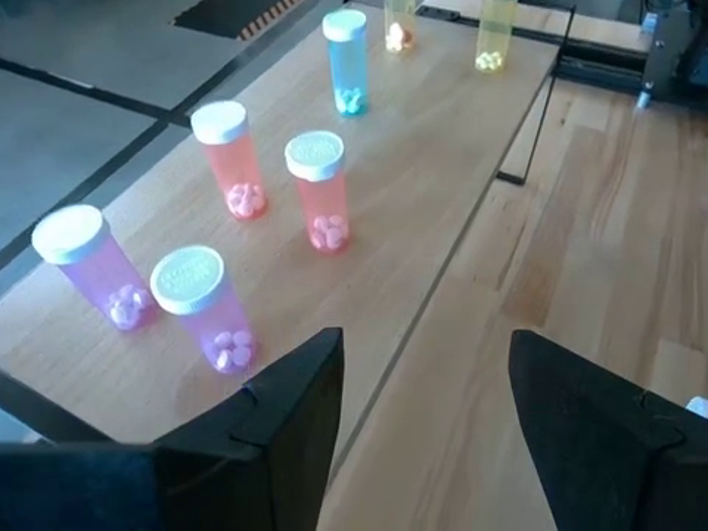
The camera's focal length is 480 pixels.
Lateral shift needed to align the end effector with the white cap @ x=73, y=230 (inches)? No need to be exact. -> Lining my fingers up with the white cap @ x=73, y=230 takes a sideways move of 5 inches to the left.
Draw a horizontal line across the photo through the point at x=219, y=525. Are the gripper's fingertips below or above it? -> The gripper's fingertips appear above the point at x=219, y=525 in the photo.
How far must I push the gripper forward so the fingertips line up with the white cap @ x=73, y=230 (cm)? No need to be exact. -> Looking down the gripper's axis, the fingertips are behind the white cap @ x=73, y=230 by 8 centimeters.
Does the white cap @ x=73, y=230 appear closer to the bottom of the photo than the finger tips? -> No.
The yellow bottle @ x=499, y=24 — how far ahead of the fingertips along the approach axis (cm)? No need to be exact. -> The gripper's remaining advance to be level with the yellow bottle @ x=499, y=24 is 27 centimeters.
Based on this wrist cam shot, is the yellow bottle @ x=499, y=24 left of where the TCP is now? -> no
